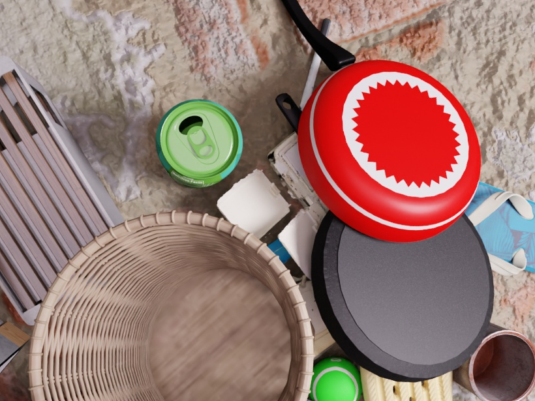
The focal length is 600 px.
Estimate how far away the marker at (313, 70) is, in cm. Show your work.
Opposite edges: (327, 18), (303, 107)
Physical size across the line of sight ≈ 11.1 cm
Apparent size = √((327 - 303)² + (107 - 18)²) = 92 px
Depth = focal length · physical size / apparent size = 600 · 11.1 / 92 = 72.4 cm
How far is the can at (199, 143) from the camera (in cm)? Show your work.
Opposite edges: (199, 99), (199, 188)
Physical size across the line of sight ≈ 9.3 cm
Apparent size = 188 - 99 = 89 px
Depth = focal length · physical size / apparent size = 600 · 9.3 / 89 = 62.7 cm
